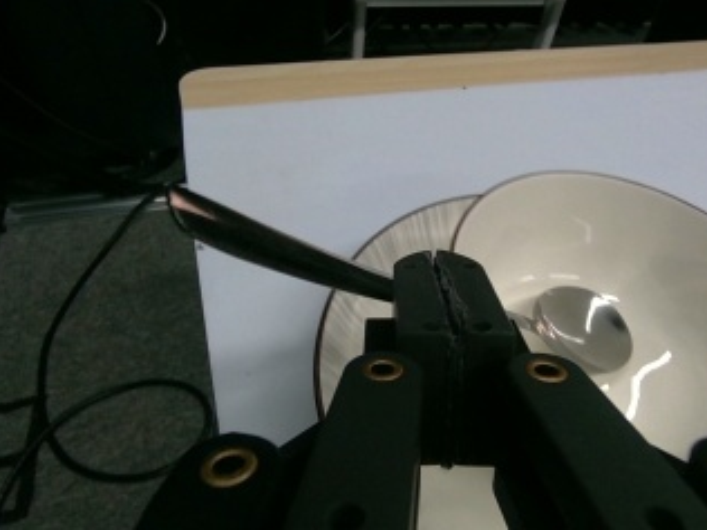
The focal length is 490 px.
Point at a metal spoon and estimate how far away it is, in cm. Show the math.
Position in the image: (578, 323)
Opposite edges: (535, 304), (629, 345)
Apparent span = √((629 - 535)² + (345 - 304)²) = 103 px
True span ≈ 3.7 cm
Depth = focal length × true span / apparent span = 490 × 3.7 / 103 = 17.6 cm
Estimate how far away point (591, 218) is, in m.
0.181
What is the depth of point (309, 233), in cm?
24.8
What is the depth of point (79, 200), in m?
1.170
